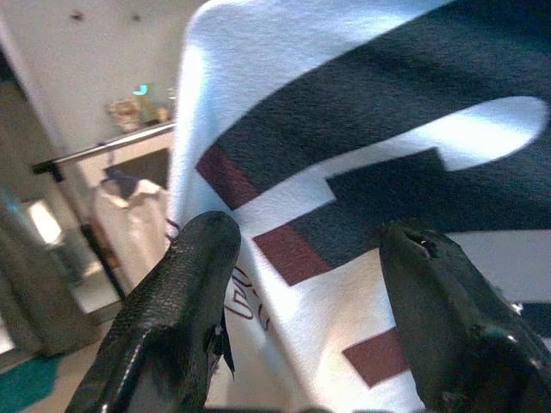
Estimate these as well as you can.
### So how far away from us is the point at <176, 223> in this picture? Round it.
11 cm

### How far off is the point at <261, 188> from the point at <434, 20>? Round it.
6 cm

### Which would the camera see as farther away: the point at <261, 188> or the point at <498, 35>?
The point at <261, 188>

### Looking at this photo, is the point at <360, 118> farther from the camera than the point at <306, 387>? Reply YES or NO.
NO

